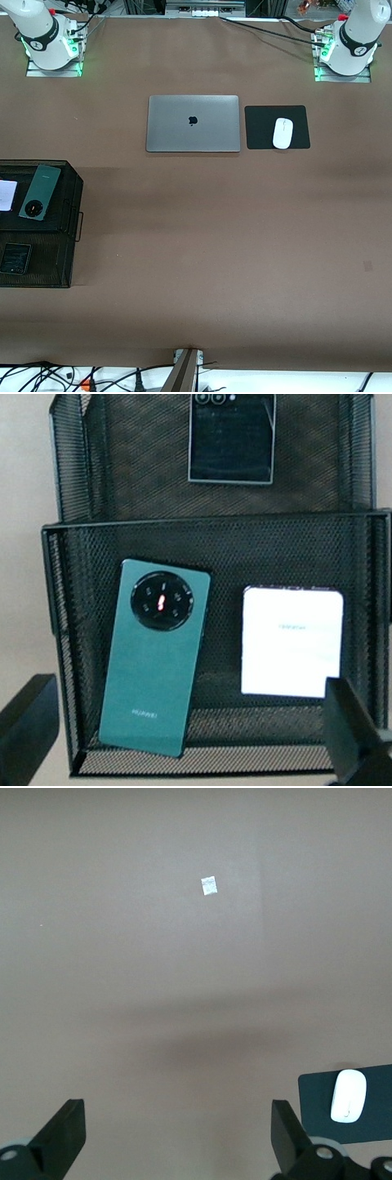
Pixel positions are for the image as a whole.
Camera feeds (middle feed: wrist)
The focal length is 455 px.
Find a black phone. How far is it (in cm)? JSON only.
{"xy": [232, 434], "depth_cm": 38.3}
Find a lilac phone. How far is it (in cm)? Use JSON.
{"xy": [291, 642], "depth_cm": 34.1}
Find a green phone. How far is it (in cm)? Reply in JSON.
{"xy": [154, 674], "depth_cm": 35.6}
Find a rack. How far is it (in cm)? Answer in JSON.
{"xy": [82, 429], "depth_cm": 40.0}
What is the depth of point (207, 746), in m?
0.372
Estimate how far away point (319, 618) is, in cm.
33.7
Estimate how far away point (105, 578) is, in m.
0.414
